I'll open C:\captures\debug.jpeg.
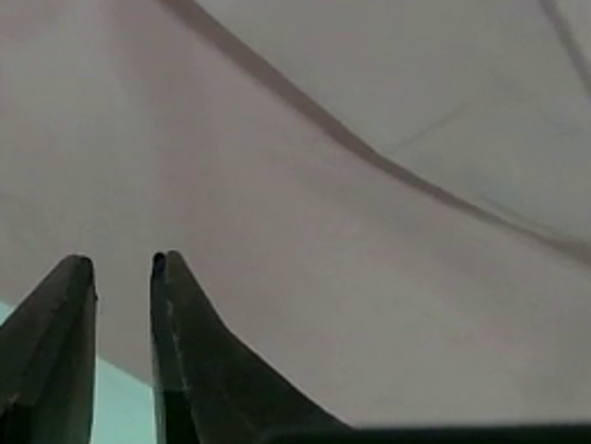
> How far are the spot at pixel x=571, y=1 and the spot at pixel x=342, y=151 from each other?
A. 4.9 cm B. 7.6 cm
B.
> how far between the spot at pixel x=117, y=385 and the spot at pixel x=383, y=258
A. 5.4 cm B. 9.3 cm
B.
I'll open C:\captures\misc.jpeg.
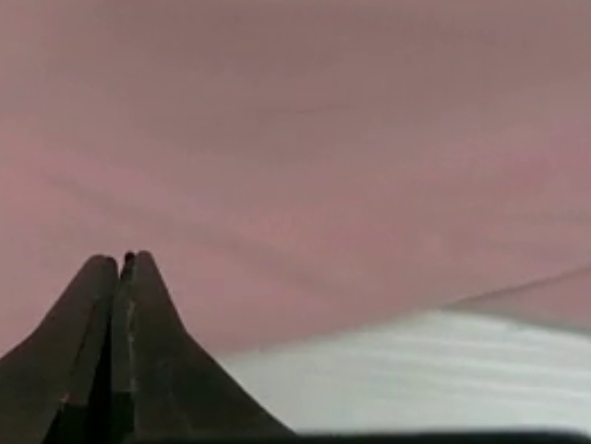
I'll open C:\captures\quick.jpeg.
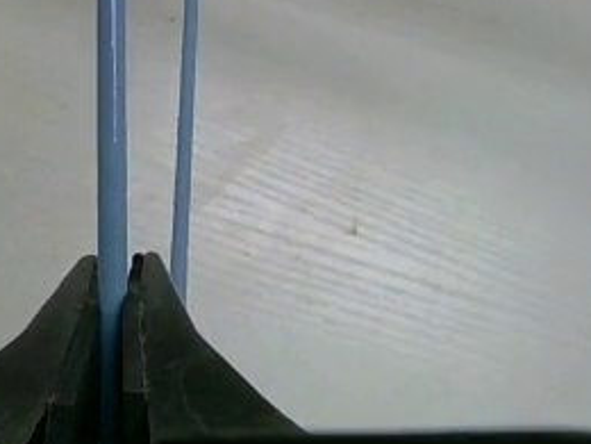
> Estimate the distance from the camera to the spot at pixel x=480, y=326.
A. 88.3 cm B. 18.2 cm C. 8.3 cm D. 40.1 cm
D.
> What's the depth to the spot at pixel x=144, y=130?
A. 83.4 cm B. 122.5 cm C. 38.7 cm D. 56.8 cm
C.
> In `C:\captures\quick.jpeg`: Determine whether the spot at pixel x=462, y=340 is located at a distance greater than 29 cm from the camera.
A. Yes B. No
A.
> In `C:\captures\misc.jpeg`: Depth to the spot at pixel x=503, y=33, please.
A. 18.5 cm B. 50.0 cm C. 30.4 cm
C.
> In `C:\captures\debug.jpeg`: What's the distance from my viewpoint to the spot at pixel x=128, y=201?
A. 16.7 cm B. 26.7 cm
B.
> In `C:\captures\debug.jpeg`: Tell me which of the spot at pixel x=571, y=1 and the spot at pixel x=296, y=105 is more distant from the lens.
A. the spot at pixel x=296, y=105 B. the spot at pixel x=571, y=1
A.
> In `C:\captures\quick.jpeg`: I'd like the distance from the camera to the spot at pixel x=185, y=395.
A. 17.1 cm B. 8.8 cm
B.
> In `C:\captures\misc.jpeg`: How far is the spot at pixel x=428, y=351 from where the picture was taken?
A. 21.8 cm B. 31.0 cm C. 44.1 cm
B.
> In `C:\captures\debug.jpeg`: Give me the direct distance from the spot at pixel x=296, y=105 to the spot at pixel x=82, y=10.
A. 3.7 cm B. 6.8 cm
B.
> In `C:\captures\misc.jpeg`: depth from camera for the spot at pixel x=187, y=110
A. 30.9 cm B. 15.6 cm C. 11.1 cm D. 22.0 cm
A.
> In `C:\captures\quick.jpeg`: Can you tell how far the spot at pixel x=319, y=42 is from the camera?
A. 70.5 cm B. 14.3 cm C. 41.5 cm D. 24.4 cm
C.
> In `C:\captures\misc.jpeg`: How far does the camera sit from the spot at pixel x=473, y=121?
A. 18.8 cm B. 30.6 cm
B.
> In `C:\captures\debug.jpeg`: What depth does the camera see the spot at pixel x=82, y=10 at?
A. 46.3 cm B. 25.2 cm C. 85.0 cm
B.
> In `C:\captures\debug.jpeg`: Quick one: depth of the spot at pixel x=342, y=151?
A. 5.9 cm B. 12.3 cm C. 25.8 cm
C.
